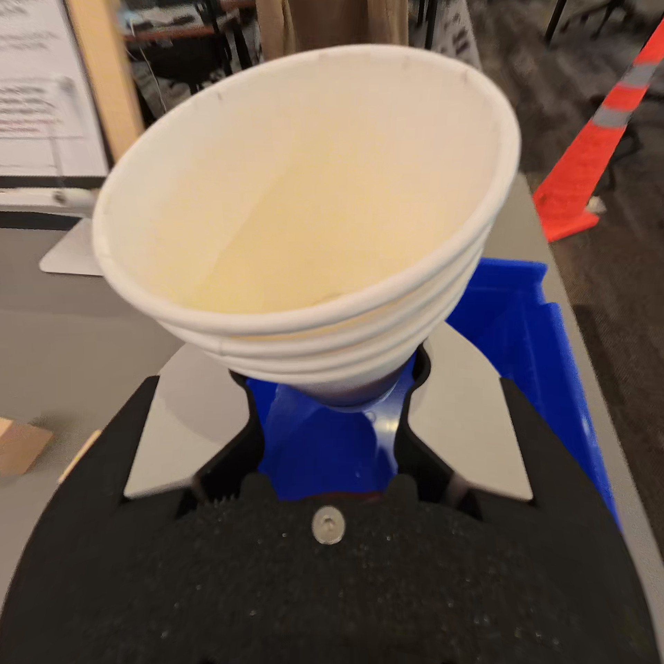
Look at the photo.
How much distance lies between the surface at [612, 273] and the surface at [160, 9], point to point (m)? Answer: 3.235
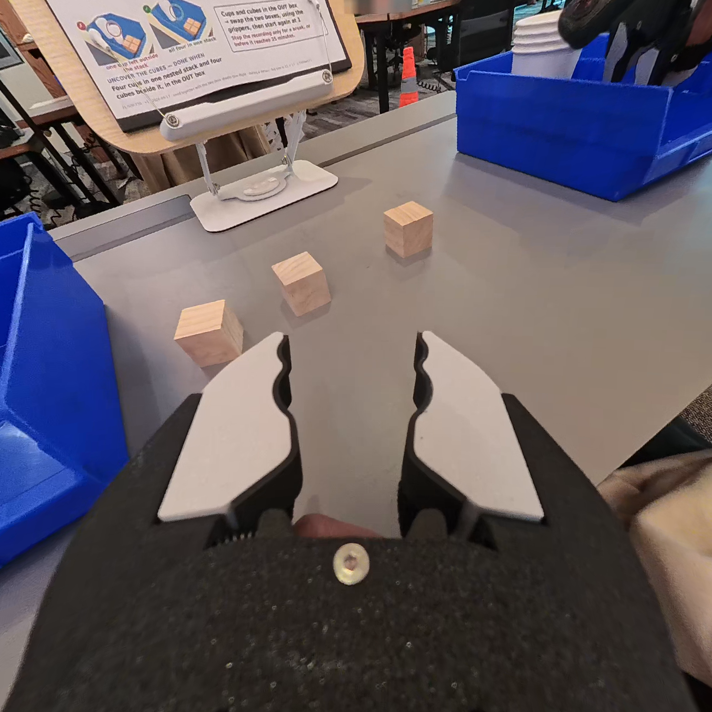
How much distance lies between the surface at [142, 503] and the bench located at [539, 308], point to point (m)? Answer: 0.289
